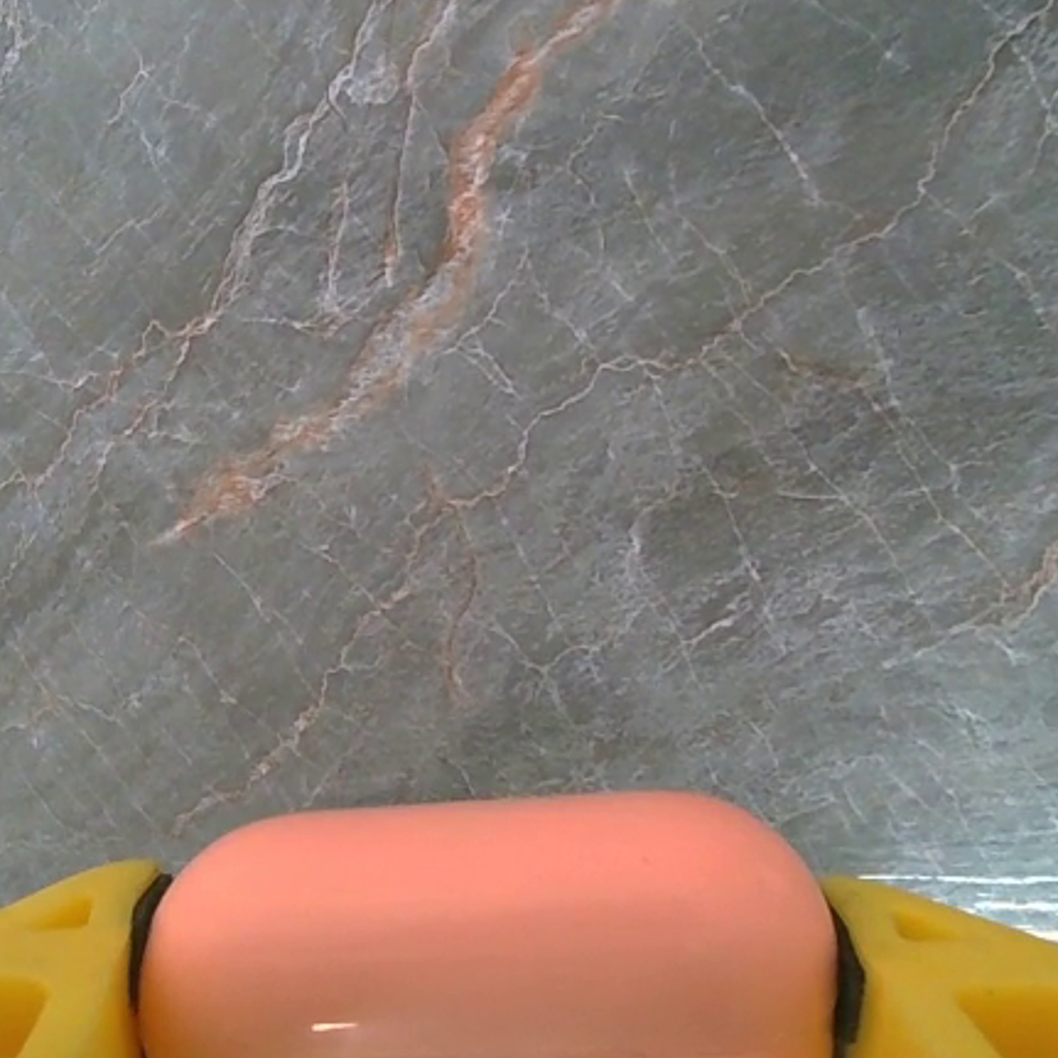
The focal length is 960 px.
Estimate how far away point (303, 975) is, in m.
0.073
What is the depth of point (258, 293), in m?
0.182
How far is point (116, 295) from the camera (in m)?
0.196
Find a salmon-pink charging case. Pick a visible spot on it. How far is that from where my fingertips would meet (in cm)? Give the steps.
Where the fingertips would meet: pixel (509, 925), depth ≈ 9.3 cm
Salmon-pink charging case: pixel (570, 978), depth ≈ 7.2 cm
Ahead = object depth - fingertip depth = 7.2 - 9.3 = -2.1 cm
Right of the fingertips ≈ 0.5 cm
Down from the fingertips ≈ -0.4 cm
Total distance = sqrt(ahead^2 + right^2 + down^2) = sqrt((-2.1)^2 + 0.5^2 + (-0.4)^2) = 2.2 cm
